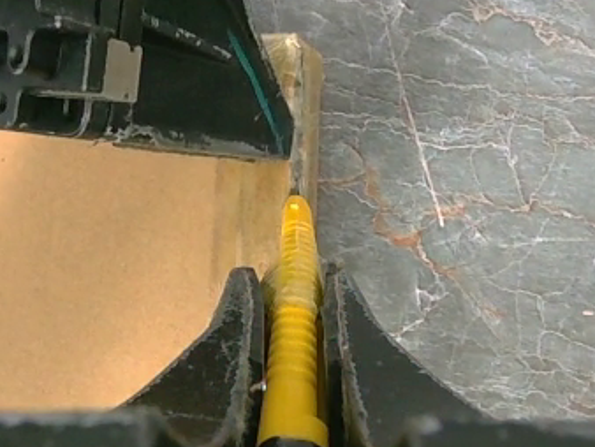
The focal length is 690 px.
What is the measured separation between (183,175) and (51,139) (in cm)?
4.9

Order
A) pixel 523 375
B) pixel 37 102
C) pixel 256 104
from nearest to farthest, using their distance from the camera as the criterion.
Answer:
1. pixel 37 102
2. pixel 256 104
3. pixel 523 375

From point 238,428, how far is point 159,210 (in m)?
0.142

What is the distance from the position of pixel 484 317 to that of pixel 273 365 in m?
0.129

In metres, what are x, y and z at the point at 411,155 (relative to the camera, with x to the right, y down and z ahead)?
(0.038, -0.023, 0.231)

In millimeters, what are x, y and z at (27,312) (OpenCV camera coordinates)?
(-84, 27, 215)

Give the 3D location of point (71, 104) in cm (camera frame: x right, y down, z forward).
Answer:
(-4.1, -2.2, 12.4)

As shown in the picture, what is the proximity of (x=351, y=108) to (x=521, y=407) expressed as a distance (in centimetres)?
11.2

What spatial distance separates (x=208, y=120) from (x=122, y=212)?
0.189 feet

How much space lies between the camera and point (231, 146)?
0.584 feet

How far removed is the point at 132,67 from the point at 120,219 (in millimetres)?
105

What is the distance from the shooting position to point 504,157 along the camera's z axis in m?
0.224

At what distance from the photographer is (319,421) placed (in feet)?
0.308

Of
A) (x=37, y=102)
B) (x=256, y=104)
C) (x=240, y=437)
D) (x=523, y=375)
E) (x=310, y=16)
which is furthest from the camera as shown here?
(x=310, y=16)

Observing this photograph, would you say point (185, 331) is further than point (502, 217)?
No

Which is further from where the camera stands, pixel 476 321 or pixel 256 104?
pixel 476 321

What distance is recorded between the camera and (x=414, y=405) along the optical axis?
0.080m

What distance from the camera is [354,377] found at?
3.53 inches

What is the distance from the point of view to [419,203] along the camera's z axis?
0.746 ft

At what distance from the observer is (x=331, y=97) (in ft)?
0.785

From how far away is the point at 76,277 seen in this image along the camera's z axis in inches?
8.36

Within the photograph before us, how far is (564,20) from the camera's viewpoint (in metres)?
0.228
